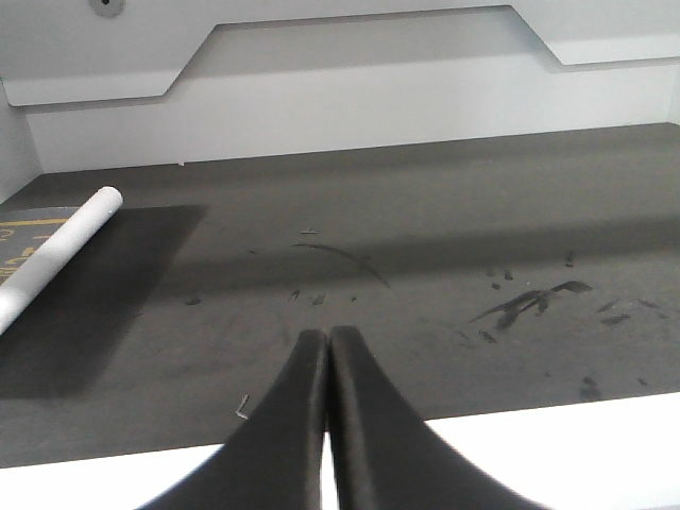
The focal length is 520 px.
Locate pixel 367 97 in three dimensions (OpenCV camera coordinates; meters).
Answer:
(0.075, -0.249, 0.969)

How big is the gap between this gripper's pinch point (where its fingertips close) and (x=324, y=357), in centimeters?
2.2

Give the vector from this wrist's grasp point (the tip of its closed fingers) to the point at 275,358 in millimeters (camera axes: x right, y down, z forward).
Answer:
(-43, 76, 313)

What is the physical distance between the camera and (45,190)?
2.920ft

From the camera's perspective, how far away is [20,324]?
0.506 meters

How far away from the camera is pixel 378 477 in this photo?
2.49 inches

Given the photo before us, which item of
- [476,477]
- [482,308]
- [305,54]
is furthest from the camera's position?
[305,54]

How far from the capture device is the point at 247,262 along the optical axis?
0.596 meters

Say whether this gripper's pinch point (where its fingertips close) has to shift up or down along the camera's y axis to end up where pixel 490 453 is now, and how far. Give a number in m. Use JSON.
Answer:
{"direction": "down", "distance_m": 0.102}

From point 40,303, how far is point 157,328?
0.491 feet

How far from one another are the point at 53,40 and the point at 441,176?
0.671 m

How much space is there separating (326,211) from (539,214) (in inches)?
10.89

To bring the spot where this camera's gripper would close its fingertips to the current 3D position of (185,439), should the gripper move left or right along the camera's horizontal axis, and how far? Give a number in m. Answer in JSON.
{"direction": "left", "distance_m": 0.097}

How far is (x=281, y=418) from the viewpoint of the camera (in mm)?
79

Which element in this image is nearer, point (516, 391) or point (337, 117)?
point (516, 391)

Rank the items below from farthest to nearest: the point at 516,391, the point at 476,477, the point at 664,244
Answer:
1. the point at 664,244
2. the point at 516,391
3. the point at 476,477

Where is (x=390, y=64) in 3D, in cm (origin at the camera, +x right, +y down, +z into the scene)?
(11.5, -30.1, 94.4)

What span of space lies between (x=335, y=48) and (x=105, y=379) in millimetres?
697

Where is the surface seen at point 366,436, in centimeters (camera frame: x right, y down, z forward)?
(0.6, 2.9, 7.4)

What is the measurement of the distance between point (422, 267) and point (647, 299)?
0.208m

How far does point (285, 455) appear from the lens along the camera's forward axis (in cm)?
6.9

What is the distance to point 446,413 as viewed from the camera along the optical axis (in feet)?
1.201

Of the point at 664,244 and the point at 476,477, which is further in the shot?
the point at 664,244

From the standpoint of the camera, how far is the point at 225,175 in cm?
90.3

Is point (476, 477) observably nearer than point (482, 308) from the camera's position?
Yes

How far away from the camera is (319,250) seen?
2.014ft

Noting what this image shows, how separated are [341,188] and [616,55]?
22.86 inches
